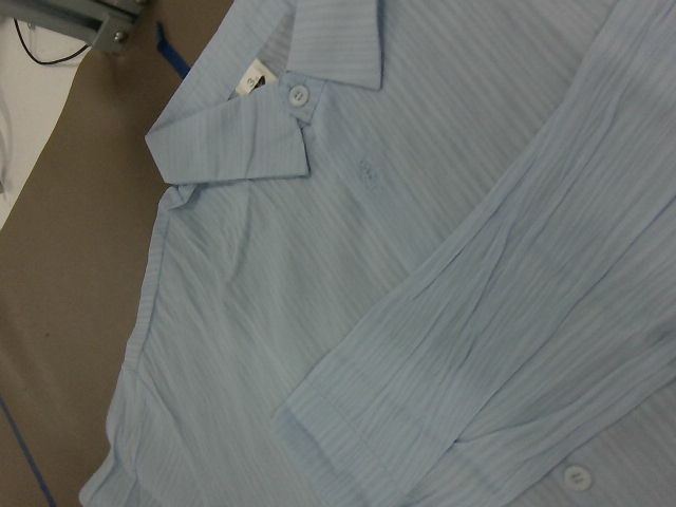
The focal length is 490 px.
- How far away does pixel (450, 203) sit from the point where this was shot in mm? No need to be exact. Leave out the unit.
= 262
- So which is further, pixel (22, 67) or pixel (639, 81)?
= pixel (22, 67)
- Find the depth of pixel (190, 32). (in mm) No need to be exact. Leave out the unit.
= 340
